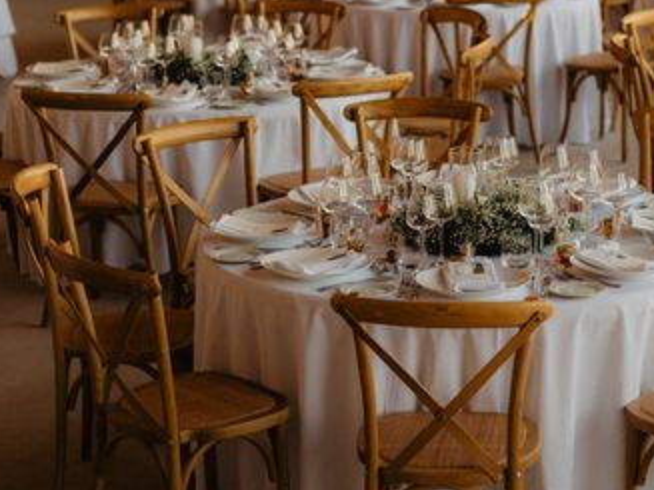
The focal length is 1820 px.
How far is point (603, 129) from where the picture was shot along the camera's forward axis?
944cm

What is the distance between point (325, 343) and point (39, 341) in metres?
2.34

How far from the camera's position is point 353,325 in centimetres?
406

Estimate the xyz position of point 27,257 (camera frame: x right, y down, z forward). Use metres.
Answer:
(-1.15, 0.04, 7.05)

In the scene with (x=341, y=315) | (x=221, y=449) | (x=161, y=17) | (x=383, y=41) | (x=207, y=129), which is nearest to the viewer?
(x=341, y=315)

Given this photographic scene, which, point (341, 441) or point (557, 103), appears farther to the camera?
point (557, 103)

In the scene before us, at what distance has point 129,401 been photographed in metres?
4.48

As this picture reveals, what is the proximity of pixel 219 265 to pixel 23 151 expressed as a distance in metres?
2.63

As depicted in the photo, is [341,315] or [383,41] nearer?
[341,315]

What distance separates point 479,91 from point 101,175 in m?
2.45

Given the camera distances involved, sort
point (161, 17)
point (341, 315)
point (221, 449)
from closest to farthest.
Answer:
1. point (341, 315)
2. point (221, 449)
3. point (161, 17)

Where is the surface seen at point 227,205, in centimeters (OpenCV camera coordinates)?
(-37, -15, 686)

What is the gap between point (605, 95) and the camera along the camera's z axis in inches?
370

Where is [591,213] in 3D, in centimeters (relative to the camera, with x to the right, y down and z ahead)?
(73, -9, 501)

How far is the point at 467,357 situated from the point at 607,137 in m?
5.33

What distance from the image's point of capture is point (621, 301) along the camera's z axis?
4.40 meters

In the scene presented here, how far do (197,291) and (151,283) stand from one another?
2.07 ft

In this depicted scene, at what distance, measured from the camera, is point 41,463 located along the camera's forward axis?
5.46 meters

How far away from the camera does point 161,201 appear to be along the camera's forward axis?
571 centimetres

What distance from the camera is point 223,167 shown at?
582cm

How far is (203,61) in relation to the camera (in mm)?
7029

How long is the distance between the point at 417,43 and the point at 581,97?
948mm
